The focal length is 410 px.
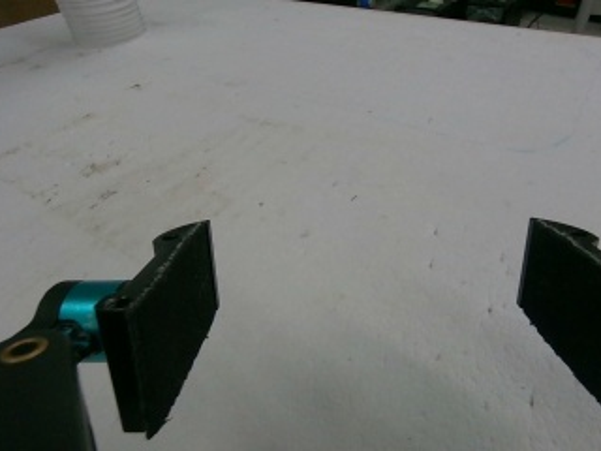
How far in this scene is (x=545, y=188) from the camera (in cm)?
18.8

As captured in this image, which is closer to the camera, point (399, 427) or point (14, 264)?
point (399, 427)

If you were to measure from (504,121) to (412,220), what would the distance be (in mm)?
110

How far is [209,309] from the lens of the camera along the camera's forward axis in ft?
0.32

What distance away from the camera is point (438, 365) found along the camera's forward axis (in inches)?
5.10

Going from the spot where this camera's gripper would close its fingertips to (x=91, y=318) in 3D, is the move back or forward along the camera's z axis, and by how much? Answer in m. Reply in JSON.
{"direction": "back", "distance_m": 0.040}

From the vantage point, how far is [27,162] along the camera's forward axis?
25.3 centimetres

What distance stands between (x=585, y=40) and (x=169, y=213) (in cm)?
35.2

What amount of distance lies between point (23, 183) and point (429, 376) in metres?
0.23

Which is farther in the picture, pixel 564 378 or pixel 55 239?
pixel 55 239

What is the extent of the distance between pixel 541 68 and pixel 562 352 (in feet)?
0.91

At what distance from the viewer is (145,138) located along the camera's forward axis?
0.26m

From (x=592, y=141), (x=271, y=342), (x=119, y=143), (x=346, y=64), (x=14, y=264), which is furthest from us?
(x=346, y=64)

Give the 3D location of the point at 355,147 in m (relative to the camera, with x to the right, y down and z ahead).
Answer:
(0.032, -0.044, 0.231)

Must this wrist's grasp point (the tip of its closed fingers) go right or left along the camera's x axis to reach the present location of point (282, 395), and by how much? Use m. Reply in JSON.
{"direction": "left", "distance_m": 0.021}

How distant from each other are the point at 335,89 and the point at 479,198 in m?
0.15

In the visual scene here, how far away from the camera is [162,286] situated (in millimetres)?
76

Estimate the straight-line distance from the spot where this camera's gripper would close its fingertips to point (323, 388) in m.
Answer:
0.05

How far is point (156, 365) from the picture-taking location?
7.2cm

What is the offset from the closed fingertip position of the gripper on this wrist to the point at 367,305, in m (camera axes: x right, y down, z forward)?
(0.009, 0.023, 0.038)

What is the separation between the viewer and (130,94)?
0.32m

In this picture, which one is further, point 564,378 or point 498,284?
point 498,284

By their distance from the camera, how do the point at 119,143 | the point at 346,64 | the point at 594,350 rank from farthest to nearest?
the point at 346,64, the point at 119,143, the point at 594,350

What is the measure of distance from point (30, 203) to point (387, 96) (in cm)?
22.0

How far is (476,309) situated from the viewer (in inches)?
5.66

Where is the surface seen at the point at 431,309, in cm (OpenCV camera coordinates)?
(4.8, 3.0, 14.6)

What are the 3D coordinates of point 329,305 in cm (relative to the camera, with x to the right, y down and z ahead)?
(1.1, 3.0, 15.2)
